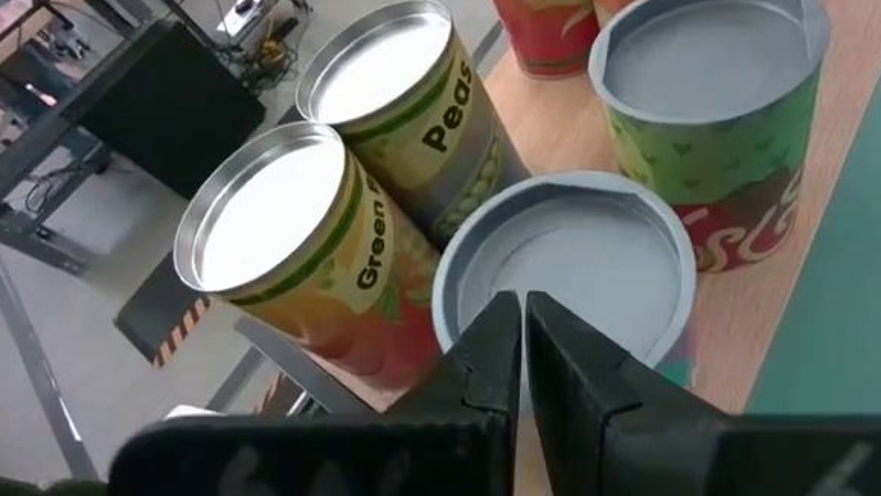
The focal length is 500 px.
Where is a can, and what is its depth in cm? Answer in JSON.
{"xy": [297, 243], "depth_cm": 14.1}
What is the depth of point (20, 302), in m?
2.461
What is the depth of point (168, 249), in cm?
217.1
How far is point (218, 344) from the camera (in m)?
1.725
